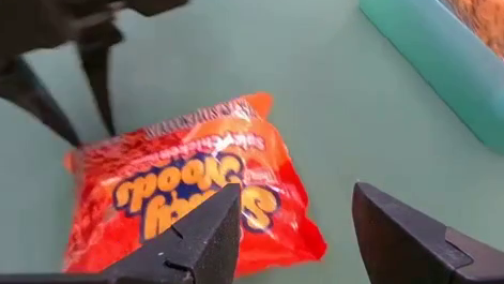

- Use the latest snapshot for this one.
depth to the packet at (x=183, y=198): 18.3 cm
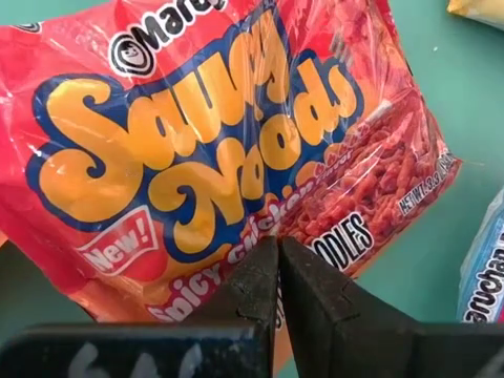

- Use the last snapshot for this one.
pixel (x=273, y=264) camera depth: 8.4 cm
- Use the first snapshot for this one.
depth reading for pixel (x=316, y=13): 28.9 cm
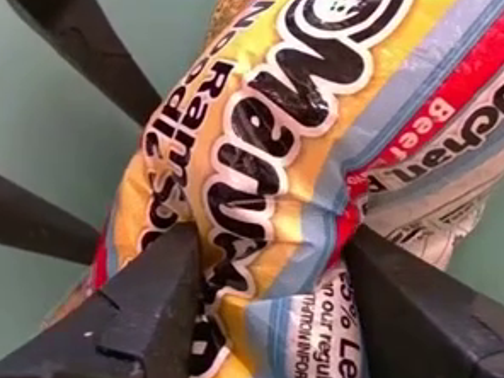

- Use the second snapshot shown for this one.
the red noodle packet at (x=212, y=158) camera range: 8.4 cm
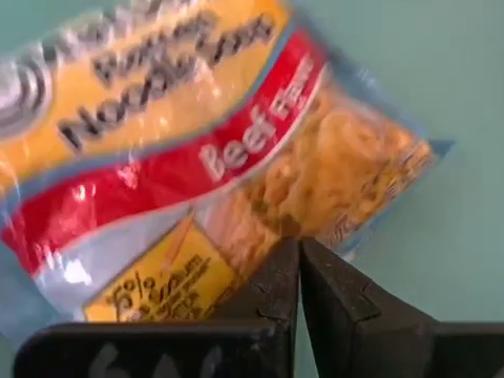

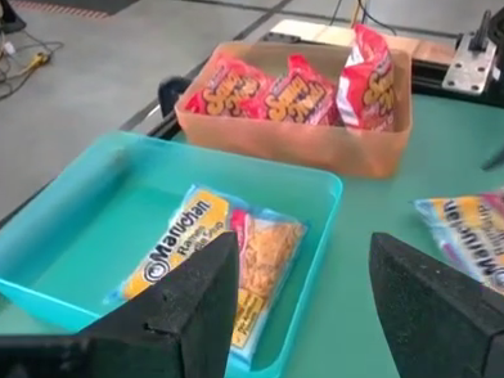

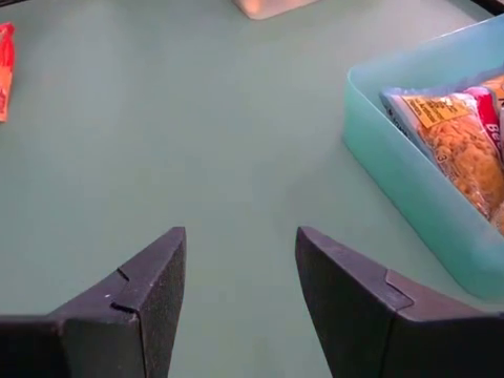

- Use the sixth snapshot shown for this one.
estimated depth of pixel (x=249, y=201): 28.5 cm
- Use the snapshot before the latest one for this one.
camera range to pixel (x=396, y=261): 8.7 cm
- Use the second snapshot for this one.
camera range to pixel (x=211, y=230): 8.7 cm
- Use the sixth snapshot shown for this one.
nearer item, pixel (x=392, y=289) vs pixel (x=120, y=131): pixel (x=392, y=289)
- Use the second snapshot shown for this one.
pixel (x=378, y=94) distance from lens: 11.4 cm
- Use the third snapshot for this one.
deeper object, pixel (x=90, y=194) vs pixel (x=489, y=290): pixel (x=90, y=194)
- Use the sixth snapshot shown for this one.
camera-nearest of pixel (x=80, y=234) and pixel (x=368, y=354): pixel (x=368, y=354)
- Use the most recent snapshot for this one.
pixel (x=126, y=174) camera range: 30.4 cm
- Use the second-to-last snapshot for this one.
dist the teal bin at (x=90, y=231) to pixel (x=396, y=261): 38.9 cm
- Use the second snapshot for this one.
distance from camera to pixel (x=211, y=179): 8.5 cm
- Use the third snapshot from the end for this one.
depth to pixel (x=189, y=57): 9.4 cm
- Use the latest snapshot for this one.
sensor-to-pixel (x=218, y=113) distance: 34.3 cm
